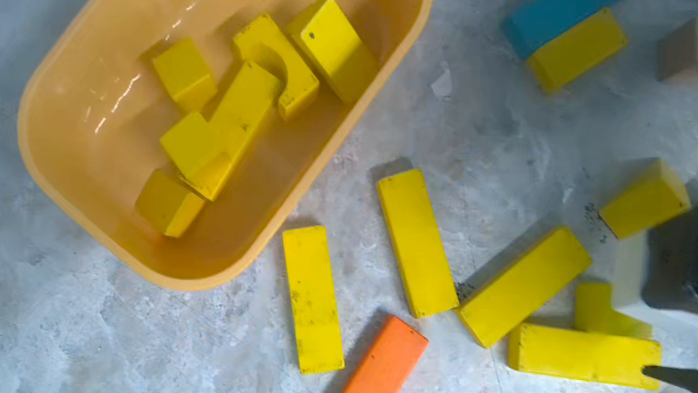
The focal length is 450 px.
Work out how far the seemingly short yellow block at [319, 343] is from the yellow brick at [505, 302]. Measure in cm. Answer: 12.4 centimetres
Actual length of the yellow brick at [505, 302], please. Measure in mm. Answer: 91 millimetres
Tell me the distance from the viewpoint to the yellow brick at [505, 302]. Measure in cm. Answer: 29.2 centimetres
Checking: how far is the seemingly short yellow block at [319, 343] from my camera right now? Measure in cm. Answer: 29.2 centimetres
